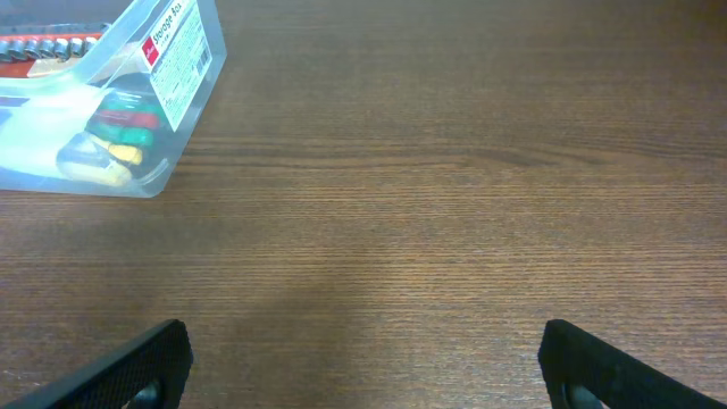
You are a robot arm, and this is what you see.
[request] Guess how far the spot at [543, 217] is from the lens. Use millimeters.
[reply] 233
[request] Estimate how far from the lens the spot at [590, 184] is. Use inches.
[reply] 9.8
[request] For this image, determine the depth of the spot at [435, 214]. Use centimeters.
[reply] 23.4
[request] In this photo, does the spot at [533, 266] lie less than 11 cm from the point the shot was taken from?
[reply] nope
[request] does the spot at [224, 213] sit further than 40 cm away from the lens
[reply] nope
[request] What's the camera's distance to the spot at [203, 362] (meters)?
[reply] 0.183
